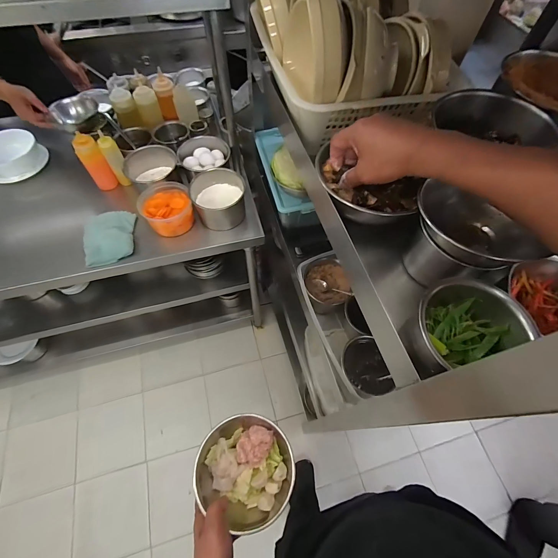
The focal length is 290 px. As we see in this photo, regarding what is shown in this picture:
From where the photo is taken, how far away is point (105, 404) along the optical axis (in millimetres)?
1408

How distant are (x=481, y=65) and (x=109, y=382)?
5.881 feet

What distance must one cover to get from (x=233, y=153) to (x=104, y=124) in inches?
18.08

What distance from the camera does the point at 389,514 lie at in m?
0.407

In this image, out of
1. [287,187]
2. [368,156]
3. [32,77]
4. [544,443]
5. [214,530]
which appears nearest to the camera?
[368,156]

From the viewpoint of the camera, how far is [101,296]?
1.244 metres

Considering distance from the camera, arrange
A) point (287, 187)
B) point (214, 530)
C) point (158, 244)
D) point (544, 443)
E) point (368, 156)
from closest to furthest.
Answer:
point (368, 156) < point (214, 530) < point (287, 187) < point (158, 244) < point (544, 443)

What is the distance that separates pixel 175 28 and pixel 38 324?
5.964 feet

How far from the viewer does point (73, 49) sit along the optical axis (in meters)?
1.534

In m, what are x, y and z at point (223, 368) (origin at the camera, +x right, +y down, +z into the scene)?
(-0.289, 0.464, 1.506)

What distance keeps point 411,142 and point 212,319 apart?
1322 millimetres

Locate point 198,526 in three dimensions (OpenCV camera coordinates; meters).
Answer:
(-0.125, 0.384, 0.448)

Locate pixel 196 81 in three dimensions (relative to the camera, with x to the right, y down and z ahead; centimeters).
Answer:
(-32.3, -77.1, 112.5)

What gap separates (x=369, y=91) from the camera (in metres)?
0.439

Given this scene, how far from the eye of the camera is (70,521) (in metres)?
1.225

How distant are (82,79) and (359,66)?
5.310ft

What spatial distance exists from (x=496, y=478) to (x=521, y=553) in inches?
9.55

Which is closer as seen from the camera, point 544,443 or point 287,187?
point 287,187

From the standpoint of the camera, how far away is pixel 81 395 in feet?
4.447

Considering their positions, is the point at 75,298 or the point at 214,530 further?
the point at 75,298

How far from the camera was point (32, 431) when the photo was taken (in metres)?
1.327

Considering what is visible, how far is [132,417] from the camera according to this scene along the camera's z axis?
1.448 m

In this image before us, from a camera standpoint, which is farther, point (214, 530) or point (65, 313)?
point (65, 313)
